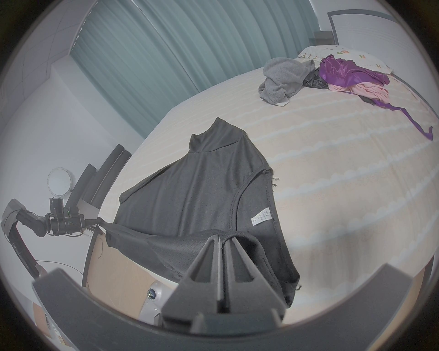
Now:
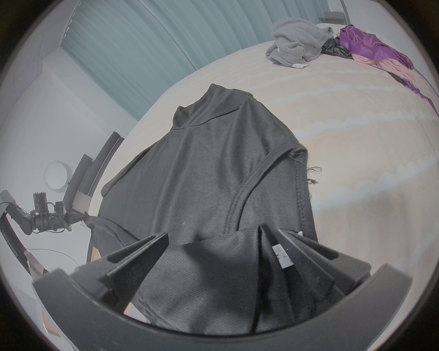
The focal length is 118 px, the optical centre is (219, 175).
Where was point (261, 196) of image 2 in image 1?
[248, 193]
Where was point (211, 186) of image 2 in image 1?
[222, 189]
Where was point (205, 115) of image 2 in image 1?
[214, 145]
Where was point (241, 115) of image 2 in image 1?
[238, 147]
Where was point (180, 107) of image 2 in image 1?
[193, 135]
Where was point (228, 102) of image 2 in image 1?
[230, 136]
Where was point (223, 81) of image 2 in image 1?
[224, 113]
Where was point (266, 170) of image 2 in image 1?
[251, 180]
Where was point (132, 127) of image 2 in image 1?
[138, 142]
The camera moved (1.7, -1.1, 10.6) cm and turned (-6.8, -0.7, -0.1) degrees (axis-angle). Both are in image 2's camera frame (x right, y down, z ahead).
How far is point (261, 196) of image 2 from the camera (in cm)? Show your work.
In image 1: (248, 193)
Lens distortion: small
Corrected for the turn = (248, 193) rotated by (6.8, 0.7, 0.1) degrees = (249, 179)
Parallax in y = 179 − 196 = -17 px
Pixels from centre = 179 − 175 = 4 px
Depth = (focal length × move down − pixels from centre × move ahead) / parallax = (118 × (-1.1) − 4 × 10.6) / (-17) = (-129.8 − 42.4) / (-17) = -172.2 / (-17) = 10.1 cm
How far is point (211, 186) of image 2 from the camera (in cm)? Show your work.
In image 1: (222, 189)
Lens distortion: small
Corrected for the turn = (222, 189) rotated by (6.8, 0.7, 0.1) degrees = (223, 175)
Parallax in x = 223 − 211 = 12 px
Pixels from centre = 223 − 219 = 4 px
Depth = (focal length × move right − pixels from centre × move ahead) / parallax = (118 × 1.7 − 4 × 10.6) / 12 = (200.6 − 42.4) / 12 = 158.2 / 12 = 13.2 cm
